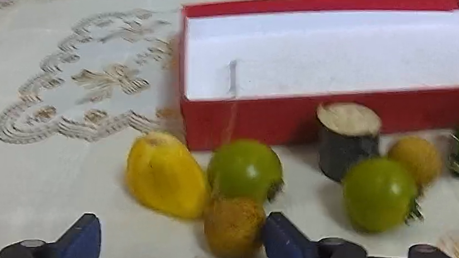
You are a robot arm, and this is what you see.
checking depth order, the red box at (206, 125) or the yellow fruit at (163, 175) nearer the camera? yellow fruit
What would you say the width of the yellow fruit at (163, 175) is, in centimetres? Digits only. 4.1
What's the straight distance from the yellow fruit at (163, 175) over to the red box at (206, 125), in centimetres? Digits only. 5.4
